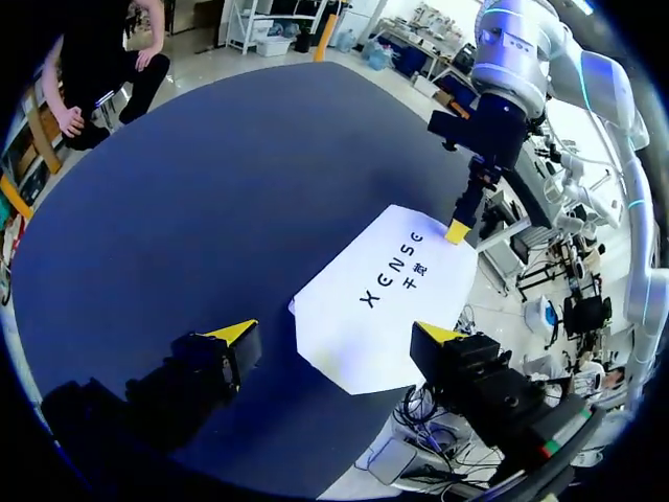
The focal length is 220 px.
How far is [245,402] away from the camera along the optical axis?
17.8cm

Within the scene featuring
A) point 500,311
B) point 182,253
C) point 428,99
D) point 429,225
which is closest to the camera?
point 182,253

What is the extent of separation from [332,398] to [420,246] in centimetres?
22.1

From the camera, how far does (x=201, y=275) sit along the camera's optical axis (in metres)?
0.217

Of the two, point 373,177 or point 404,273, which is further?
point 373,177

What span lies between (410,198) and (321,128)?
215mm

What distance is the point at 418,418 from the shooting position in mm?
789

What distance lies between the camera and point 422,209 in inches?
14.98

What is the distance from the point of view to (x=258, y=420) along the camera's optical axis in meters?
0.173

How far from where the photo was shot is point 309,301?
0.221m

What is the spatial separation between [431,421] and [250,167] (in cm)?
127.9

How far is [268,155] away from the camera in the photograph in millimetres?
314

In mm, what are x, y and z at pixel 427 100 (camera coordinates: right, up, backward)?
(1465, 2335, -2787)

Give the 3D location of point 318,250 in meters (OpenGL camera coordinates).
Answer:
(-0.023, -0.006, -0.279)

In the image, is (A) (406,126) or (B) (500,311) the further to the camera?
(B) (500,311)

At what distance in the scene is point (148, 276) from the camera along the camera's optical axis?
0.190 metres

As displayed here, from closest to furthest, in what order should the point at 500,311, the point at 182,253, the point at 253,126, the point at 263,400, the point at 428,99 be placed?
the point at 263,400
the point at 182,253
the point at 253,126
the point at 500,311
the point at 428,99

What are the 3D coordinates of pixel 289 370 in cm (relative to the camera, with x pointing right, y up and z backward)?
(-5.2, -13.7, -21.0)

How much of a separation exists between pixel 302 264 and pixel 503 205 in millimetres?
2095

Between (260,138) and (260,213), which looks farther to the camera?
(260,138)

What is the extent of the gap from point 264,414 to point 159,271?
0.203 meters

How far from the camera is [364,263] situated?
25.5cm

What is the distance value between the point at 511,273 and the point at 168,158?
219.4 cm
